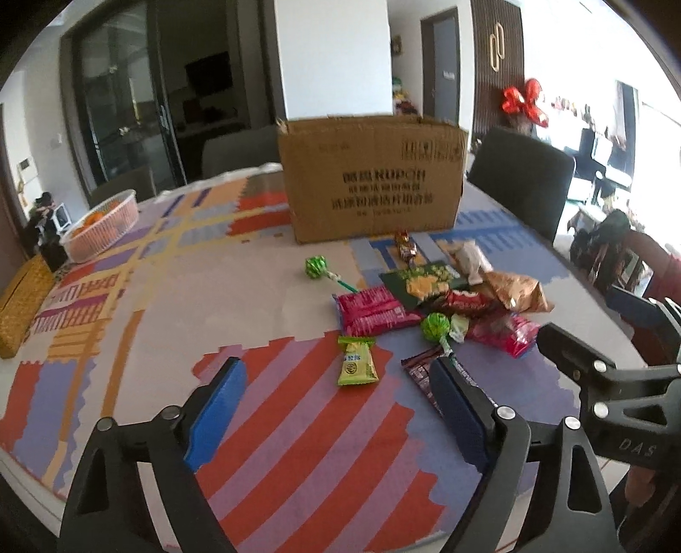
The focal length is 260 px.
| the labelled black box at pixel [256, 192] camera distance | Can't see any labelled black box |
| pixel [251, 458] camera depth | 15 centimeters |
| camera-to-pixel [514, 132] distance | 61 centimeters |
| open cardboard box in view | Yes |
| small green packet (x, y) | [356, 360] |
